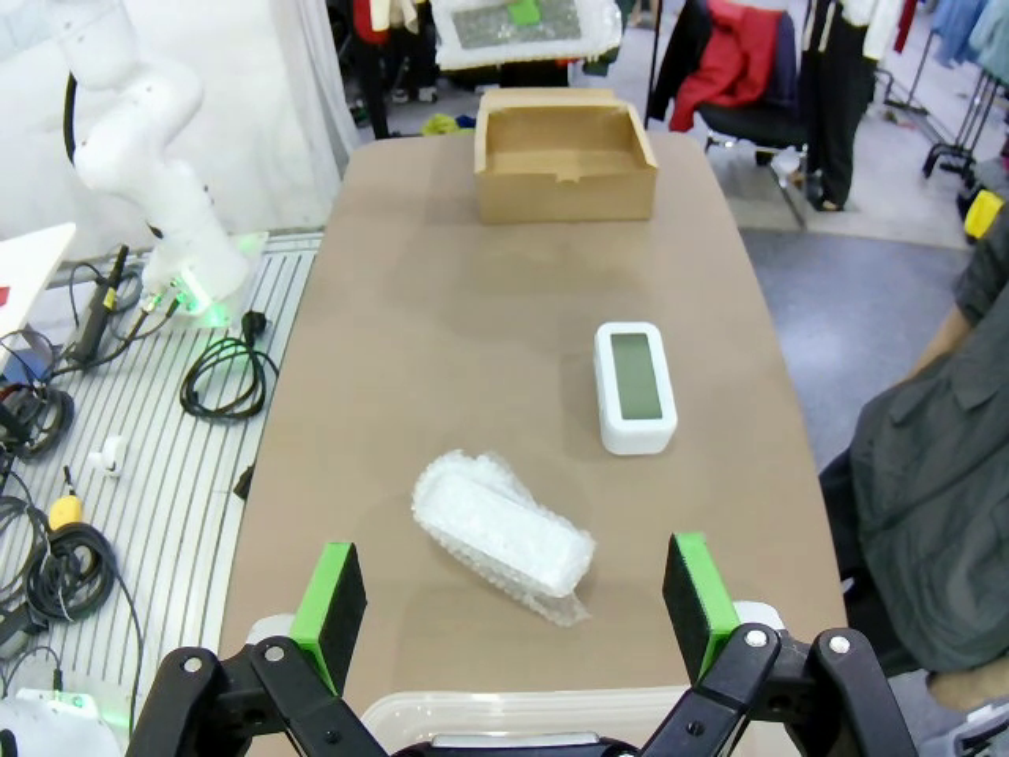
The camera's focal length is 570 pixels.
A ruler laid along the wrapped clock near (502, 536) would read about 6.1 inches.
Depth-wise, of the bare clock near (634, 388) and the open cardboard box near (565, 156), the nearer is the bare clock.
